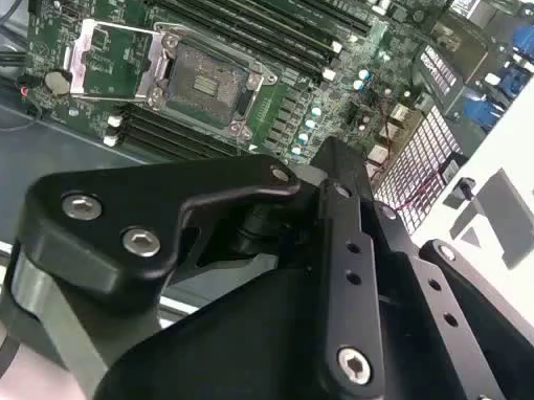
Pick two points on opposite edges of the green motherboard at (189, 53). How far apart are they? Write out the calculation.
Real size ≈ 31.6 cm
Opposite edges: (28, 53), (417, 53)
Size in the image = 417 − 28 = 389 px
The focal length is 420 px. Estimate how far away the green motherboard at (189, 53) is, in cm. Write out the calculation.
Depth = focal length × real size ÷ size in the image = 420 × 31.6 ÷ 389 = 34.1 cm
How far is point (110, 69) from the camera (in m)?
0.341
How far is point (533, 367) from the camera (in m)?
0.089
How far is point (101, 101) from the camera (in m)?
0.356
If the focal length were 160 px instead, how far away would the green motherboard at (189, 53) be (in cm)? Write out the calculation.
Depth = focal length × real size ÷ size in the image = 160 × 31.6 ÷ 389 = 13.0 cm
